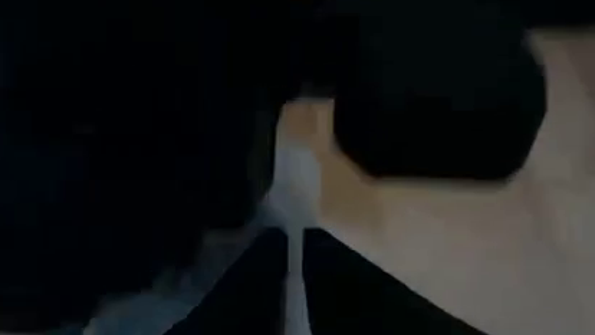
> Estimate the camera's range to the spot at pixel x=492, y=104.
Approximately 8.3 centimetres.
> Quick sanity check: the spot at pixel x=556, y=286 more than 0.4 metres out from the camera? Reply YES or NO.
NO.
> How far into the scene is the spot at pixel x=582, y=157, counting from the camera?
Approximately 28.1 centimetres.
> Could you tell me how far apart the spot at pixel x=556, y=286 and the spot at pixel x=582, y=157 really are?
Approximately 9.0 centimetres.
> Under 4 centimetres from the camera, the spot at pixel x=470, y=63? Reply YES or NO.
NO.
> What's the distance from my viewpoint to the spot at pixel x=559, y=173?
Approximately 27.5 centimetres.
